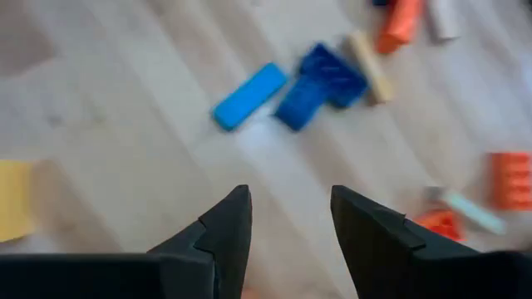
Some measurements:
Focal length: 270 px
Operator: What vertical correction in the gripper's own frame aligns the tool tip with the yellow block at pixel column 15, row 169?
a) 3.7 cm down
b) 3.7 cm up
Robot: a)
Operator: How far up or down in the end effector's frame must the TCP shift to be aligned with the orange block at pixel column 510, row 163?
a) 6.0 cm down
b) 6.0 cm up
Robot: a)
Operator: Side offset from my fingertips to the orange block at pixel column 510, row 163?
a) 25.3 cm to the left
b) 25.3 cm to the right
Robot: b)
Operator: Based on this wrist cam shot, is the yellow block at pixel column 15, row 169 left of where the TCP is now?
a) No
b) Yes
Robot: b)
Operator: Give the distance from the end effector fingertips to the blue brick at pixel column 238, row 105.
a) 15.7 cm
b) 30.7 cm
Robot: a)
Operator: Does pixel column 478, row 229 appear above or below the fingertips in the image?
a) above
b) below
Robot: b)
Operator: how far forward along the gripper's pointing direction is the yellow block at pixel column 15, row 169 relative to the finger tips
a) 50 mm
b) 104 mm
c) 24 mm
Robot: b)
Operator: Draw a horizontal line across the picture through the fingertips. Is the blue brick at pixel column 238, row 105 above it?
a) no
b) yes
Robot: b)
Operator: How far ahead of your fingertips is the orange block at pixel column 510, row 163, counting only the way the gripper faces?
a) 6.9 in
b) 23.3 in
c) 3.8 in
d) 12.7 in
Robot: a)
